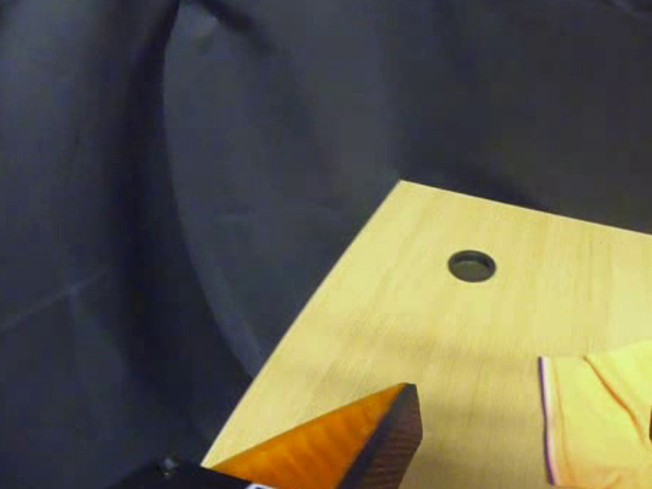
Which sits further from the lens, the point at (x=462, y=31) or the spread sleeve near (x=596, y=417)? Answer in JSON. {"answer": "point at (x=462, y=31)"}
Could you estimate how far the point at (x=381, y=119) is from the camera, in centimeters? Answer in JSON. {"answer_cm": 55.7}
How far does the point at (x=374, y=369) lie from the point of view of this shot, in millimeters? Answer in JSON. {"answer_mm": 417}
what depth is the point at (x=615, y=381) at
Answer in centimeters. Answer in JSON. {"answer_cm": 35.5}
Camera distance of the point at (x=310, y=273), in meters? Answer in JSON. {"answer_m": 0.740}
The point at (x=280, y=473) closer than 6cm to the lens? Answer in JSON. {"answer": false}
